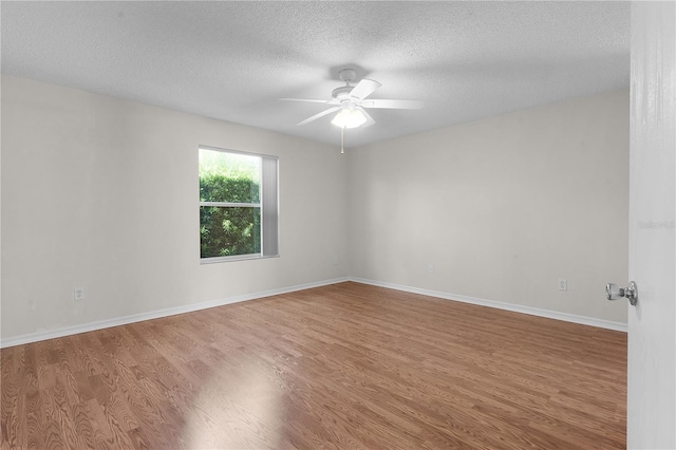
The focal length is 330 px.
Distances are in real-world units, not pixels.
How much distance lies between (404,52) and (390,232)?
10.7 feet

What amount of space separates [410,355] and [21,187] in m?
3.79

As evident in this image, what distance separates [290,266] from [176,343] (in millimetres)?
2415

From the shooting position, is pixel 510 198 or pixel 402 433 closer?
pixel 402 433

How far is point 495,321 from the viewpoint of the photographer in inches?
144

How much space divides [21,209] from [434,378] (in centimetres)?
385

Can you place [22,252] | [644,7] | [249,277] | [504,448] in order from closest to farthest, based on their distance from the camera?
[644,7]
[504,448]
[22,252]
[249,277]

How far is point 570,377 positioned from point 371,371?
1.41 m

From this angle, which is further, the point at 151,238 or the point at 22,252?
the point at 151,238

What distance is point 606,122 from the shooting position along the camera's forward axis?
3.42 meters

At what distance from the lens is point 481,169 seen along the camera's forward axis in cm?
440

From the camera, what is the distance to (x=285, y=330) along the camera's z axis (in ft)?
11.1

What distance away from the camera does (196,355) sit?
273 cm

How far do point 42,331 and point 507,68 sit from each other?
192 inches

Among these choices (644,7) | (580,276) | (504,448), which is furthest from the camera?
(580,276)

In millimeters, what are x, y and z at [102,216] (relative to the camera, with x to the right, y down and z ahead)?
(-2487, -95, 3488)

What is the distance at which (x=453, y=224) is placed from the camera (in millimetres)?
4672

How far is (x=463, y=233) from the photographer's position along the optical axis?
4570mm

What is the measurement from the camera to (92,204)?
3.41 m

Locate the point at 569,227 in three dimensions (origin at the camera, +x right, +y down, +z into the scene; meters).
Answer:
(2.60, 0.03, 3.69)

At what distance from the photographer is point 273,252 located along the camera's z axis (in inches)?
201

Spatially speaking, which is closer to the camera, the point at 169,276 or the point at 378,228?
the point at 169,276

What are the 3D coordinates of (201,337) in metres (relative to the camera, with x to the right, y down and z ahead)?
(-1.31, 1.08, 3.17)
